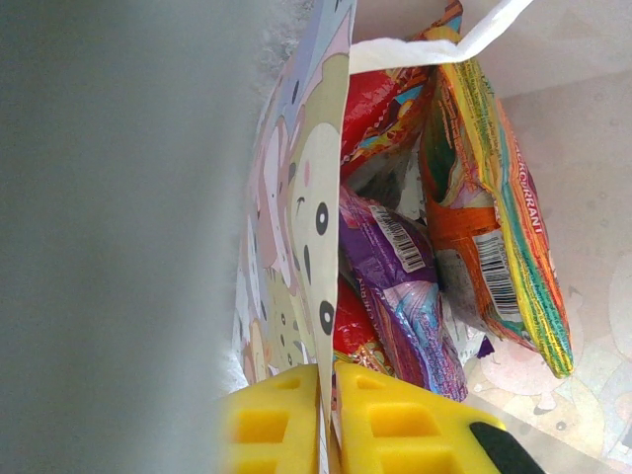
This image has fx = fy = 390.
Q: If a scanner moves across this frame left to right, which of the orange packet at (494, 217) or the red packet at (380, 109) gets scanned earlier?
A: the red packet
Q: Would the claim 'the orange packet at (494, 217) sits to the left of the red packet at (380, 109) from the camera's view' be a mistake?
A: yes
